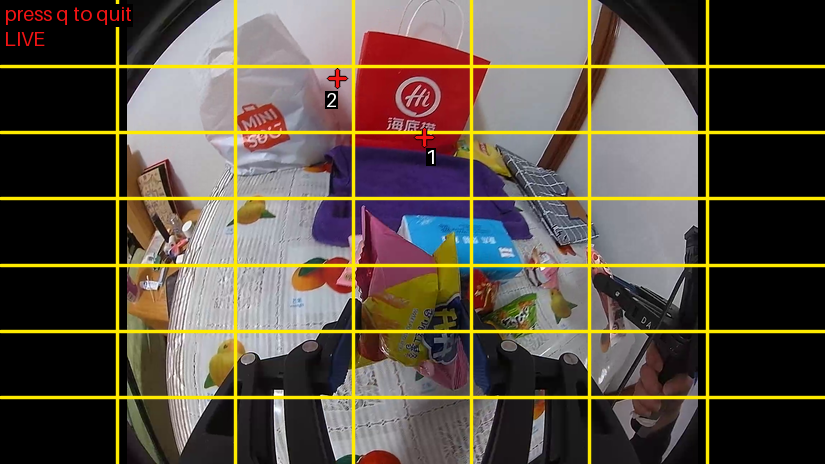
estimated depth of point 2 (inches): 13.9
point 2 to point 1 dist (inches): 9.4
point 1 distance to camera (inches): 16.1
